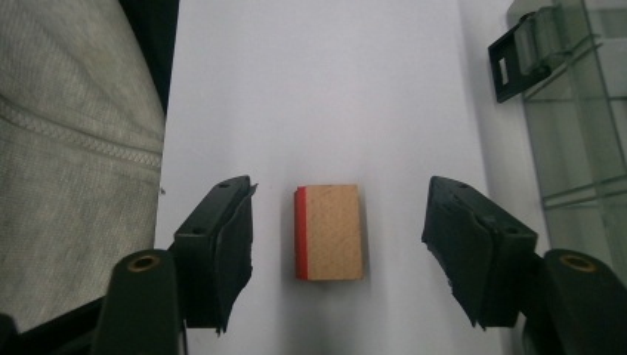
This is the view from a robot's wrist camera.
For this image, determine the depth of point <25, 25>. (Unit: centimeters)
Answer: Somewhere near 15.8 cm.
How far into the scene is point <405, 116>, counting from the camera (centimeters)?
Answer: It's roughly 14.6 cm from the lens.
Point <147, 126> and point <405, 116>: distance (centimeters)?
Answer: roughly 15.3 cm
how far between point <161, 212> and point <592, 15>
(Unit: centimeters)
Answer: Roughly 22.0 cm in a straight line.
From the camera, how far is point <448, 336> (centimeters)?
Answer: Depth: 12.6 cm.
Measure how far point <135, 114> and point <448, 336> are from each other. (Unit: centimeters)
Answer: Roughly 20.1 cm in a straight line.
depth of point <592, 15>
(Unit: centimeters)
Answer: It's about 15.3 cm away.
